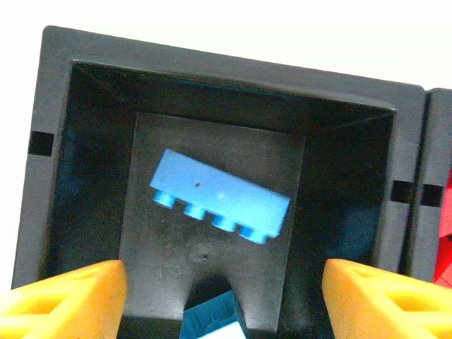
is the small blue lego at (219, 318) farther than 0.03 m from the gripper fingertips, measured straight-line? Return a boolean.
True
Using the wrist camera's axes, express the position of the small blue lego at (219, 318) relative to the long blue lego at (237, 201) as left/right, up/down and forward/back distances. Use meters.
Left 0.009 m, down 0.061 m, forward 0.012 m
